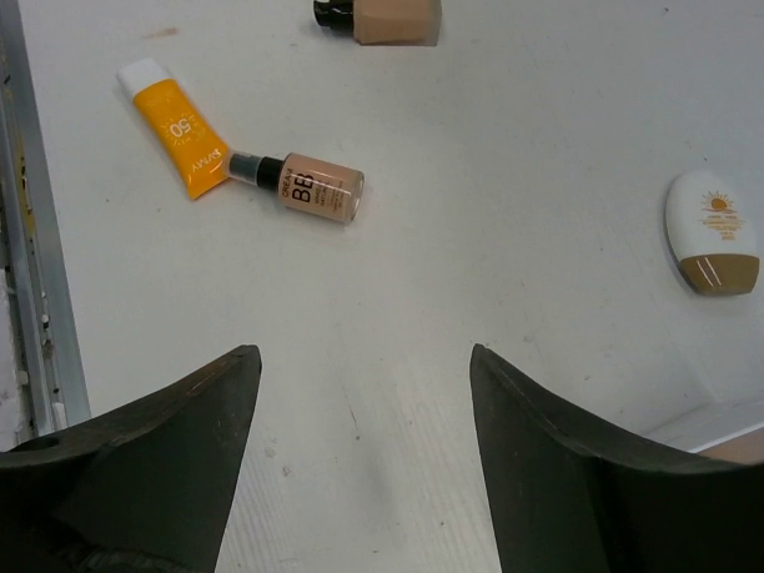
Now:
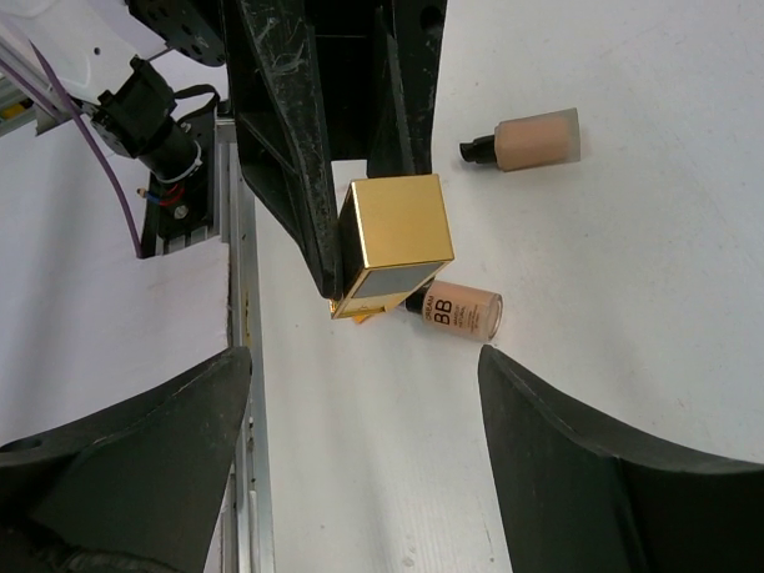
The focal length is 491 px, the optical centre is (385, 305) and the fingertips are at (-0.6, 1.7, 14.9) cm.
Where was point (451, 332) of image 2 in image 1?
[310, 211]
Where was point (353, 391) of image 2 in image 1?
[192, 276]
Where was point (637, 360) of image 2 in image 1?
[488, 244]
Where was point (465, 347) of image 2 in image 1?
[325, 229]
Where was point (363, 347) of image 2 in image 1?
[202, 226]
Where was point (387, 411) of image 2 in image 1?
[236, 297]
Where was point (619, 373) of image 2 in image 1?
[473, 255]
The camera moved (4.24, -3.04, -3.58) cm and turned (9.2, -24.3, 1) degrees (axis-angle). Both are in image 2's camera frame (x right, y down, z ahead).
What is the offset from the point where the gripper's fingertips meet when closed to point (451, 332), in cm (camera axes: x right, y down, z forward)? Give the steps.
In image 1: (310, 211)
Lens distortion: small
Corrected for the turn = (310, 211) rotated by (-9.2, 24.3, -1) degrees = (521, 290)
Shift in x = 521 − 451 = 70 px
Pixels from centre = 521 − 385 = 136 px
Depth = (focal length × move right − pixels from centre × move ahead) / shift = (491 × 4.24 − 136 × (-3.58)) / 70 = (2081.84 − (-486.88)) / 70 = 2568.72 / 70 = 36.7 cm
Right of the camera = (x − centre x) × depth / focal length = (451 − 385) × 36.7 / 491 = 4.9 cm
Down from the camera = (y − centre y) × depth / focal length = (332 − 305) × 36.7 / 491 = 2.0 cm
Offset = (right, down, depth) − fingertips = (4.9, 2.0, 36.7) − (-0.6, 1.7, 14.9) = (5.5, 0.3, 21.8) cm
Would closing now pinch that exact spot? no
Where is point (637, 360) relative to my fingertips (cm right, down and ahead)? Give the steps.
In image 1: (488, 244)
Lens distortion: small
Corrected for the turn = (488, 244) rotated by (-9.2, 24.3, -1) degrees = (741, 316)
Shift in x = 741 − 637 = 104 px
Pixels from centre = 741 − 385 = 356 px
Depth = (focal length × move right − pixels from centre × move ahead) / shift = (491 × 4.24 − 356 × (-3.58)) / 104 = (2081.84 − (-1274.48)) / 104 = 3356.32 / 104 = 32.3 cm
Right of the camera ≈ 16.8 cm
Down from the camera ≈ 3.6 cm
Offset = (right, down, depth) − fingertips = (16.8, 3.6, 32.3) − (-0.6, 1.7, 14.9) = (17.4, 1.9, 17.4) cm
Would closing now pinch that exact spot? no
